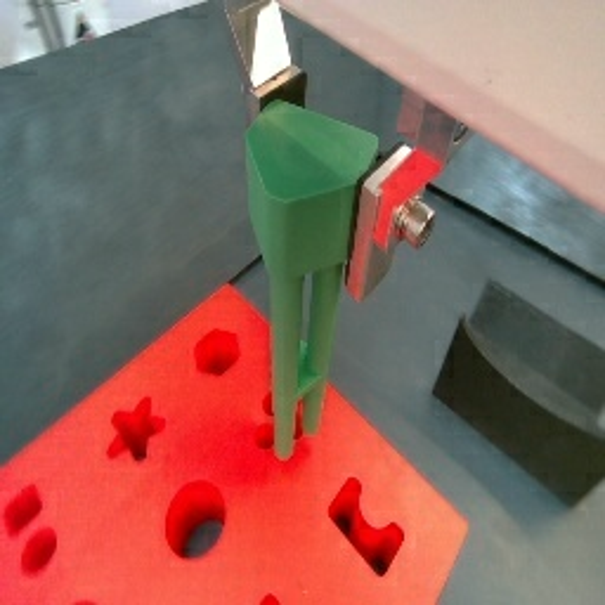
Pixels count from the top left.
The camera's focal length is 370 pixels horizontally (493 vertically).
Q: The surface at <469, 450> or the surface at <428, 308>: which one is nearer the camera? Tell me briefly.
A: That would be the surface at <469, 450>.
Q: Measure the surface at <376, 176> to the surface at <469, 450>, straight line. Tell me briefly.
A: Roughly 10.0 inches.
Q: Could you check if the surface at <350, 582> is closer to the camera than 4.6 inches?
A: No.
